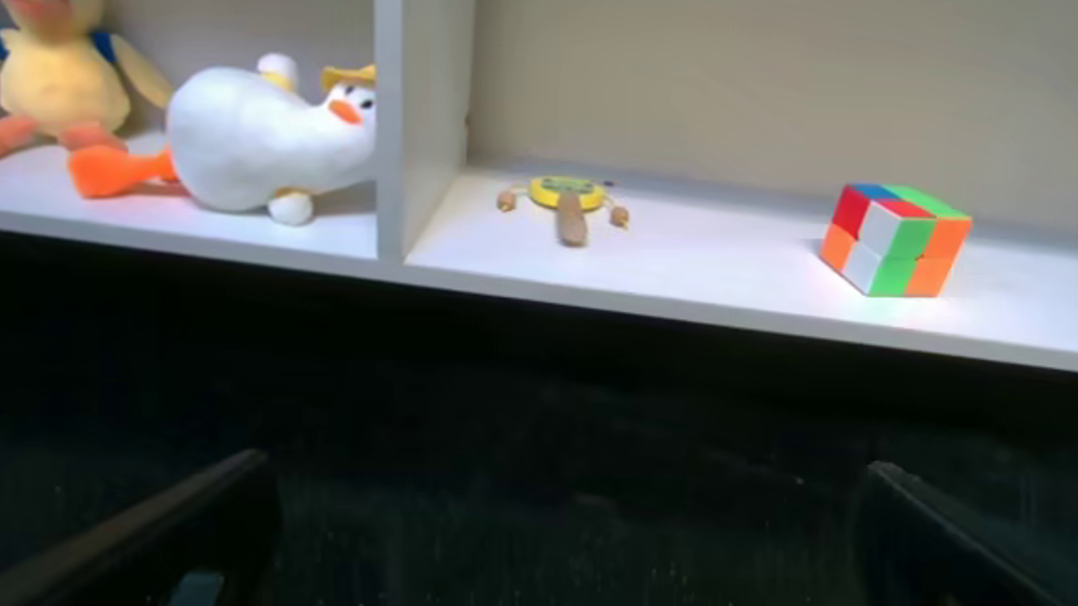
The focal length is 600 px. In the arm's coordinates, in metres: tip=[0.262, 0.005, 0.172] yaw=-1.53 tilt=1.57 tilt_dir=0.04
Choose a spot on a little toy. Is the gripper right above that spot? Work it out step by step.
Little toy: at (568, 202)
Spot straight below the gripper: below the picture
Error right in the picture ≈ 0.003 m
Error up in the picture ≈ 0.285 m
Picture right, in the arm's axes = (cos(yaw), sin(yaw)) = (cos(-1.53), sin(-1.53)) = (0.041, -0.999)
Picture up, in the arm's axes = (-sin(yaw), cos(yaw)) = (0.999, 0.041)
Move = error right × picture right + error up × picture up = 0.003 × (0.041, -0.999) + 0.285 × (0.999, 0.041) = (0.285, 0.009) m
Target = tip + move = (0.262, 0.005) + (0.285, 0.009) = (0.547, 0.014) m
Length of the move = √(0.285² + 0.009²) = 0.285 m
Lined up (within 0.02 m)? 0.285 ≥ 0.02, so no
